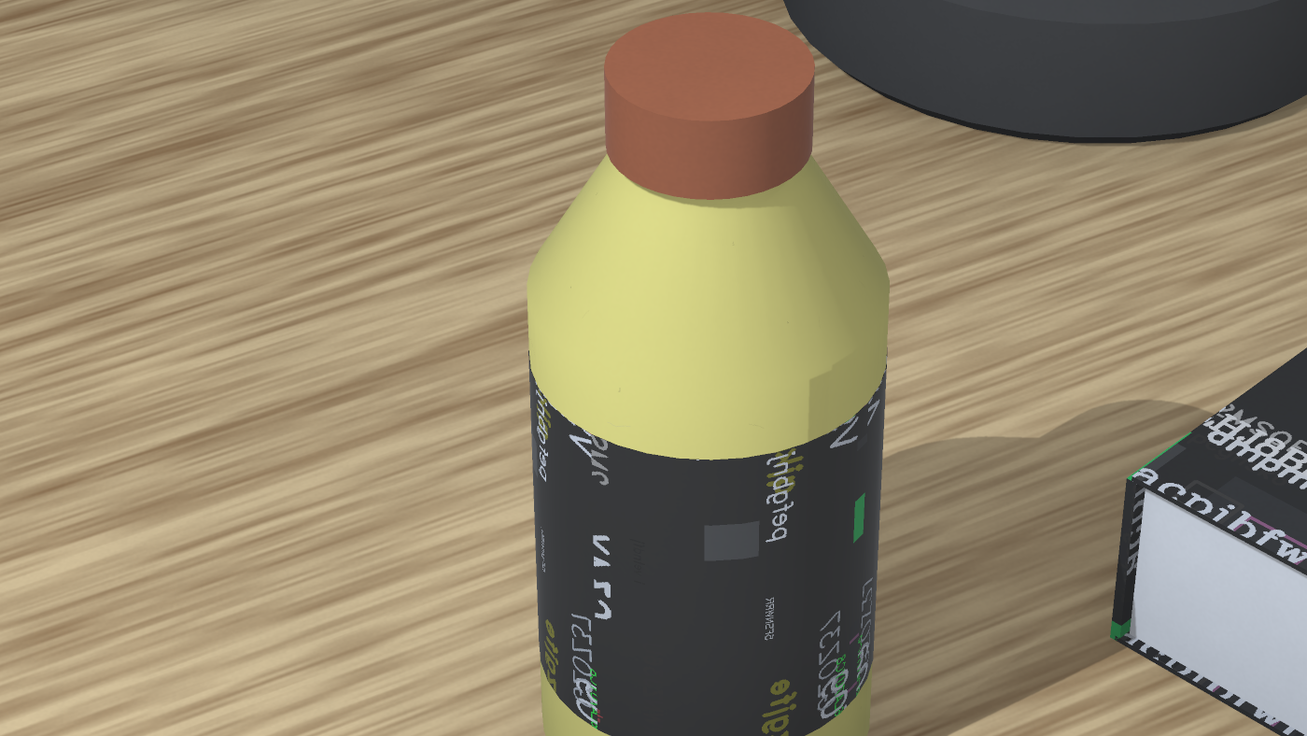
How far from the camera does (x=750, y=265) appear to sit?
0.454 m

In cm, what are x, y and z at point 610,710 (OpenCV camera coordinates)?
(-0.7, 5.3, 49.7)

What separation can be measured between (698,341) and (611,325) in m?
0.013

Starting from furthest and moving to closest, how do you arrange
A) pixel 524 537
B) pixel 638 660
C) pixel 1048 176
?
1. pixel 1048 176
2. pixel 524 537
3. pixel 638 660

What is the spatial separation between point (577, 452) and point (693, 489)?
19mm

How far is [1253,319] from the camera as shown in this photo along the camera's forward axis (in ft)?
2.020

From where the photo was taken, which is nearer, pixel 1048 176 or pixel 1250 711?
pixel 1250 711

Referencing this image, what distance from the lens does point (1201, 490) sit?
517 mm

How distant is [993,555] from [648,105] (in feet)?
0.479

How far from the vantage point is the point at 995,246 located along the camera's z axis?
0.637 metres

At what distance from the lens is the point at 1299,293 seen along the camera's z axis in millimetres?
623

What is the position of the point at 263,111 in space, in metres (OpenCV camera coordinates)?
(-0.083, -0.054, 0.679)

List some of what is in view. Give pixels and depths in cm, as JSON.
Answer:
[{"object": "bottle", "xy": [707, 406], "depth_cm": 45.6}]

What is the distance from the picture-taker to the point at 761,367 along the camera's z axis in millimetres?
455

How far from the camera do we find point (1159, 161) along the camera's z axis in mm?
662

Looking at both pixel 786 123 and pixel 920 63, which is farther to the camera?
pixel 920 63

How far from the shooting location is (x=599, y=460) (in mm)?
469

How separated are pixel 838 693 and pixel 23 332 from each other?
0.646 feet
